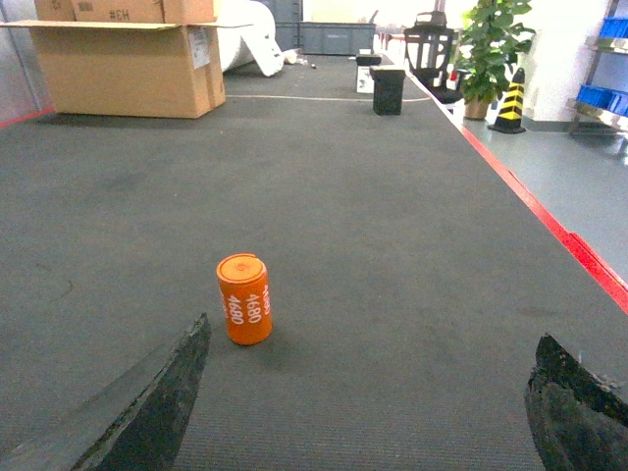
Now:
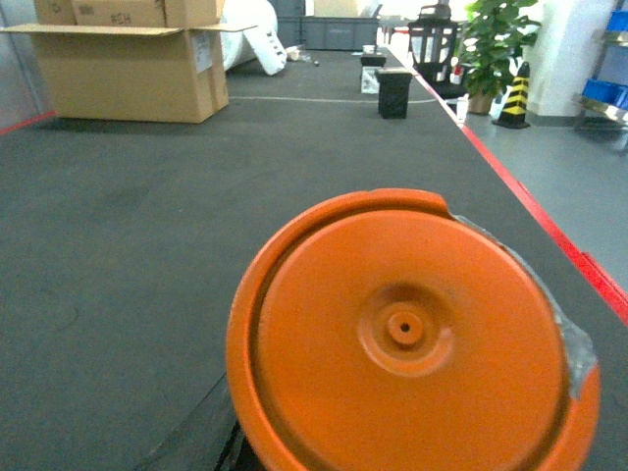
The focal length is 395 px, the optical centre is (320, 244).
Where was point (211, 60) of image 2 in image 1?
[208, 57]
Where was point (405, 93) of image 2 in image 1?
[399, 90]
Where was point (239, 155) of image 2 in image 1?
[235, 147]
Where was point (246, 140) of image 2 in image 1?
[242, 134]
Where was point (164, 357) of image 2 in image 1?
[156, 324]
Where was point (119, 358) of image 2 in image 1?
[111, 325]
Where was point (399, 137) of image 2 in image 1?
[393, 131]
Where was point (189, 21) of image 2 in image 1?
[187, 18]
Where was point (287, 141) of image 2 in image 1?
[282, 135]
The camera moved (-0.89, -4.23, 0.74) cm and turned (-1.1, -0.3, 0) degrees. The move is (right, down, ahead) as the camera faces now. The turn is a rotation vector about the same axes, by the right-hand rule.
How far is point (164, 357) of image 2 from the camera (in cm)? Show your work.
Match in image 1: (156, 324)
Lens distortion: small
Without the rotation = (156, 324) rotated by (1.1, 0.3, 0) degrees = (159, 316)
Parallax in y = 316 - 357 = -41 px
Pixels from centre = 316 - 244 = 72 px
Depth = (focal length * move down - pixels from centre * move ahead) / parallax = (395 * (-4.23) - 72 * 0.74) / (-41) = (-1670.85 - 53.28) / (-41) = -1724.13 / (-41) = 42.1 cm
